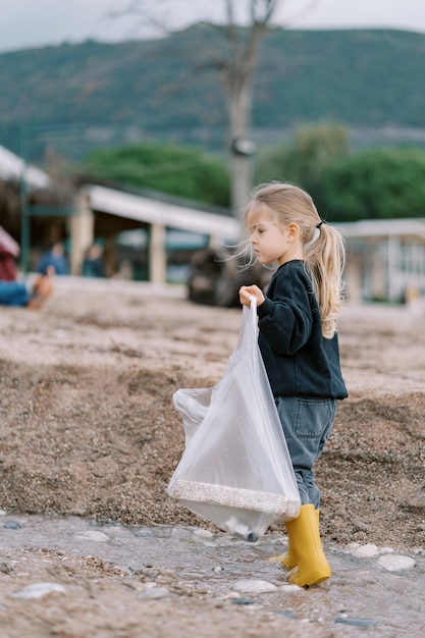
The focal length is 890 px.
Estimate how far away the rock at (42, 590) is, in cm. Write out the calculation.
Edges: (12, 597), (64, 586)
True size ≈ 14.2 cm
Size in the image = √((64 - 12)² + (597 - 586)²) = 53 px
Depth = focal length × true size / size in the image = 890 × 14.2 / 53 = 238.5 cm
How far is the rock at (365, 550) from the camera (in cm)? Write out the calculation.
Edges: (351, 551), (379, 551)
True size ≈ 10.5 cm
Size in the image = 379 - 351 = 28 px
Depth = focal length × true size / size in the image = 890 × 10.5 / 28 = 333.8 cm
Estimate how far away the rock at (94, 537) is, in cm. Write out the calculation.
Edges: (76, 535), (109, 539)
True size ≈ 13.1 cm
Size in the image = √((109 - 76)² + (539 - 535)²) = 33 px
Depth = focal length × true size / size in the image = 890 × 13.1 / 33 = 353.3 cm
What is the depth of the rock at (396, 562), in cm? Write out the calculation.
Edges: (377, 562), (415, 562)
True size ≈ 13.8 cm
Size in the image = 415 - 377 = 38 px
Depth = focal length × true size / size in the image = 890 × 13.8 / 38 = 323.2 cm
